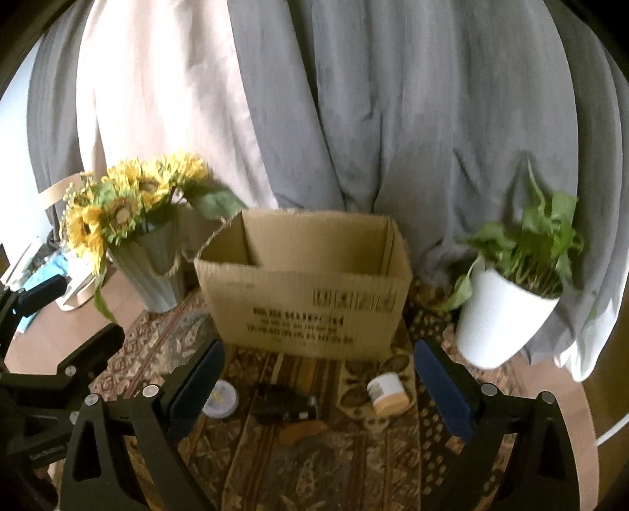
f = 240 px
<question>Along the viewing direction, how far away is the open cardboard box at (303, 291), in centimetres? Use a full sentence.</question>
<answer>The camera sees the open cardboard box at (303, 291) at a depth of 23.7 cm.</answer>
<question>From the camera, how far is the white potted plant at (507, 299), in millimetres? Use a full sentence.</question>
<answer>From where the picture was taken, the white potted plant at (507, 299) is about 208 mm away.</answer>
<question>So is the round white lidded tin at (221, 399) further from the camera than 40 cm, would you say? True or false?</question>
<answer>false</answer>
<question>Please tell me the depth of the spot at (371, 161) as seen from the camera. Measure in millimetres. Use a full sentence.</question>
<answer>Relative to the camera, the spot at (371, 161) sits at a depth of 321 mm.</answer>
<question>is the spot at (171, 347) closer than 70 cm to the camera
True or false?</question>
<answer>true</answer>
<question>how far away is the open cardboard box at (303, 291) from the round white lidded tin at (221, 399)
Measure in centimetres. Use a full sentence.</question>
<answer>The distance from the round white lidded tin at (221, 399) to the open cardboard box at (303, 291) is 16.3 cm.</answer>
